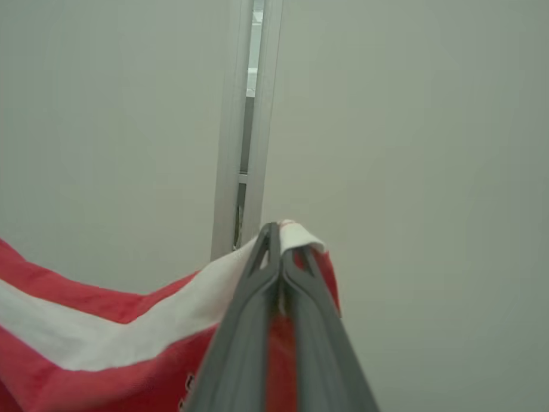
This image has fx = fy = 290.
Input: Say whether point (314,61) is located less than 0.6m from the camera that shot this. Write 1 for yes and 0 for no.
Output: 1
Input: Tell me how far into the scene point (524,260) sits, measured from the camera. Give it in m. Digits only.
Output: 0.451
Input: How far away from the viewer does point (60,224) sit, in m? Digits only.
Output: 0.572
